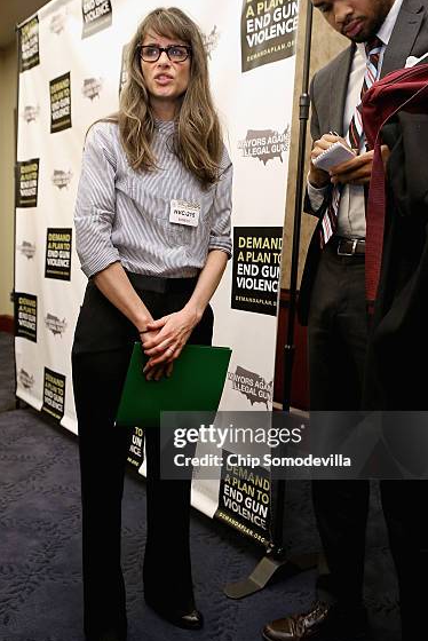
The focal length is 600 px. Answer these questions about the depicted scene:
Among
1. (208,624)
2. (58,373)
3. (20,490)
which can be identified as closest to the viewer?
(208,624)

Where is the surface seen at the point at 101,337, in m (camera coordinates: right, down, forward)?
(-0.28, 0.04, 1.49)

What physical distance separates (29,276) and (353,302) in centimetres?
266

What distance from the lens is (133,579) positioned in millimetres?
1953

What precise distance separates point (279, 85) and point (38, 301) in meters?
2.11

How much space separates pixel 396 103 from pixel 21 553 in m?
1.84

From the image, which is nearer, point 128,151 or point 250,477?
point 128,151

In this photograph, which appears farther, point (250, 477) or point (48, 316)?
point (48, 316)

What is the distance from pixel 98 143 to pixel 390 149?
0.71 m

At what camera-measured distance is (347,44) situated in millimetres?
3148

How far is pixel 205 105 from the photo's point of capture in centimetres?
155

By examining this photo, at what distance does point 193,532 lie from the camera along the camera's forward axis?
231 cm

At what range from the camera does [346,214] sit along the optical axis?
4.86ft

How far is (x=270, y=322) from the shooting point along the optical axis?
208 centimetres

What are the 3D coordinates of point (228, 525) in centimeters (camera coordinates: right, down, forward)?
(5, 79, 230)

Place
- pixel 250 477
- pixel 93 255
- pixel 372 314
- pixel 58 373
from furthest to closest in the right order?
1. pixel 58 373
2. pixel 250 477
3. pixel 93 255
4. pixel 372 314

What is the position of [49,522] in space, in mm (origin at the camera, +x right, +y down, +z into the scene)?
(-633, 778, 2314)

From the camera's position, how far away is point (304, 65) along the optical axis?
187 cm

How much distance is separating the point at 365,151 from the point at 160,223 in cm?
52

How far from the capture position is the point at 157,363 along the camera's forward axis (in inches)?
57.3

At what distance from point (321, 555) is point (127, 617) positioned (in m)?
0.59

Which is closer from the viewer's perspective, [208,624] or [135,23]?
[208,624]

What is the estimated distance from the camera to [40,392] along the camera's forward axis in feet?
12.0
